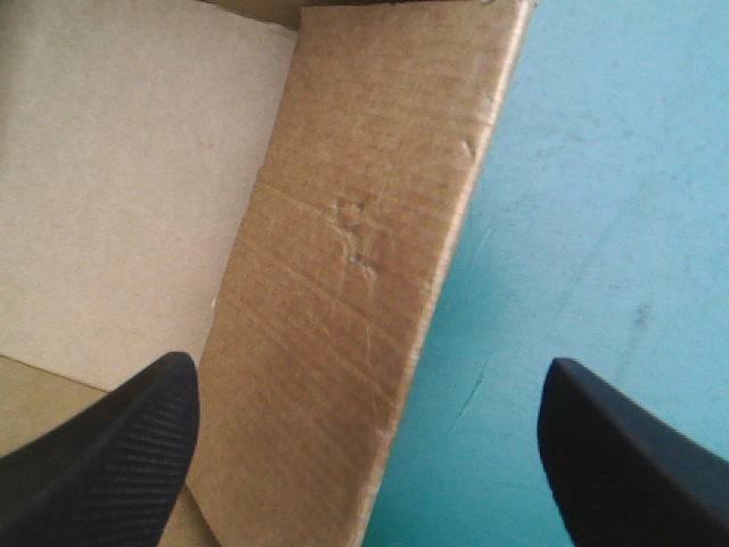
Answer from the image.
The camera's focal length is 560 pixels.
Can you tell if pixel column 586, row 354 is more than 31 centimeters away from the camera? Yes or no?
No
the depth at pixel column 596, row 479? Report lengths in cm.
9.7 centimeters
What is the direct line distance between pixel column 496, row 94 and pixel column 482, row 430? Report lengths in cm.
16.6 centimeters
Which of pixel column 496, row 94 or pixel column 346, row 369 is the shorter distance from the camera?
Pixel column 496, row 94
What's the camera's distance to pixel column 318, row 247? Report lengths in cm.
17.1 centimeters
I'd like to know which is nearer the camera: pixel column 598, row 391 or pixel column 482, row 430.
Pixel column 598, row 391
